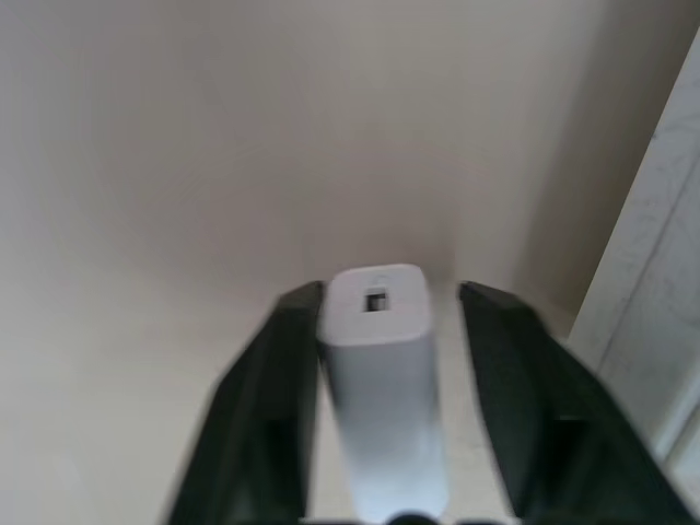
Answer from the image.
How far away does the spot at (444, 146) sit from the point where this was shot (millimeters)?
99 mm
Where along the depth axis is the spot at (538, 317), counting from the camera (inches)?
3.2 in
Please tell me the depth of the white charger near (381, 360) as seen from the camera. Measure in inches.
3.3 in
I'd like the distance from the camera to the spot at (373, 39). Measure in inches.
3.6 in
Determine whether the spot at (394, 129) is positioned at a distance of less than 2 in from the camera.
no
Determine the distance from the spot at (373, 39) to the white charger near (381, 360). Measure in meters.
0.067 m
